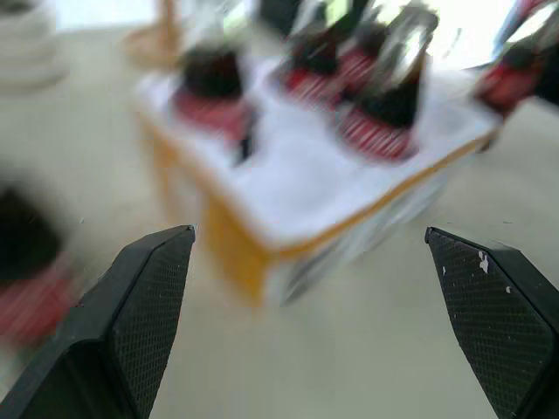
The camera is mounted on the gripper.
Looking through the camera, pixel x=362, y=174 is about 22.8 centimeters away.
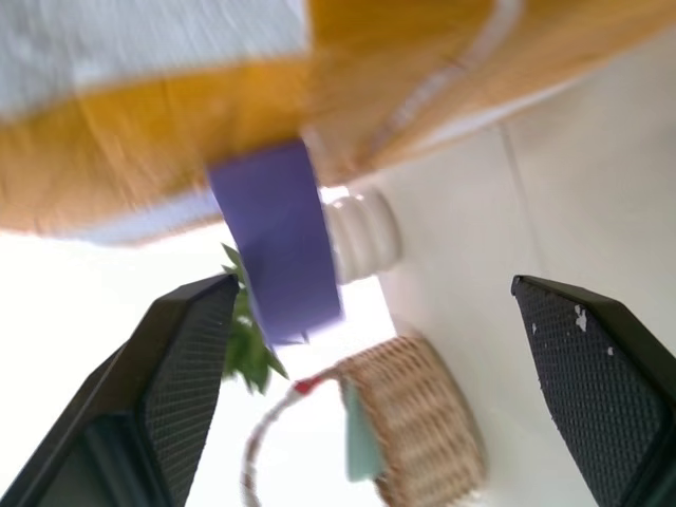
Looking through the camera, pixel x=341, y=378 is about 45.5 centimeters away.
